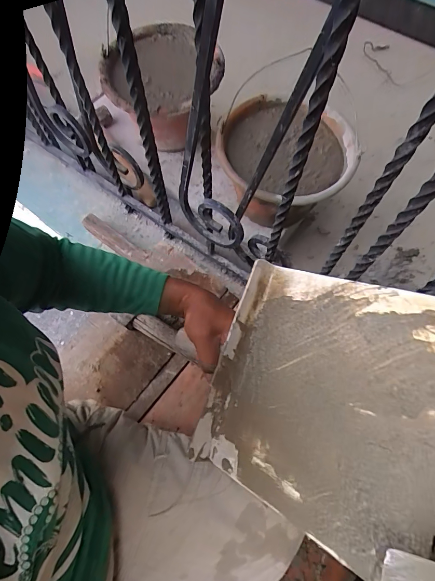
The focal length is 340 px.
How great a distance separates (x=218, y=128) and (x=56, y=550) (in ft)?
2.03

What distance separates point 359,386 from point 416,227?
641 mm

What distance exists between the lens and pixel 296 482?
334mm

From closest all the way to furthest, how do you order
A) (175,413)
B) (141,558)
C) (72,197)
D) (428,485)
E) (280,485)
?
(428,485)
(280,485)
(141,558)
(175,413)
(72,197)

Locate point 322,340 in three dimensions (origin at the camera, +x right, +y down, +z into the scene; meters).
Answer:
(0.112, 0.053, 0.357)

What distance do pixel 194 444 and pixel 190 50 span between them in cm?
74.9

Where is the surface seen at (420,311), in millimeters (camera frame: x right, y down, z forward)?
(187, 19, 309)

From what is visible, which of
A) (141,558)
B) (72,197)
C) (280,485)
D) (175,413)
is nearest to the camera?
(280,485)

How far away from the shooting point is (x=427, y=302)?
1.002 feet

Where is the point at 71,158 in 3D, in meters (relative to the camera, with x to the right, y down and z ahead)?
(-0.317, -0.288, 0.730)

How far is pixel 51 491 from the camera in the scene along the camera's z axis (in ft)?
0.82

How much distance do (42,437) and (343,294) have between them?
308mm

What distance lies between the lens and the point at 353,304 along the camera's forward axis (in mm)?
350

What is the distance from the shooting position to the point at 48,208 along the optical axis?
75.5 centimetres

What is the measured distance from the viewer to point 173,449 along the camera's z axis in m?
0.45

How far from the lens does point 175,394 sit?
575mm

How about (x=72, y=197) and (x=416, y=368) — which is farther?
(x=72, y=197)

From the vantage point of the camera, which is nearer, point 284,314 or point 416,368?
point 416,368

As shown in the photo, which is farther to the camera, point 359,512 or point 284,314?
point 284,314

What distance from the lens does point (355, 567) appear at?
28.2cm

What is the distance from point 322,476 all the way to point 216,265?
44.3cm

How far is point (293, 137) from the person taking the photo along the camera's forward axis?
62.7 cm
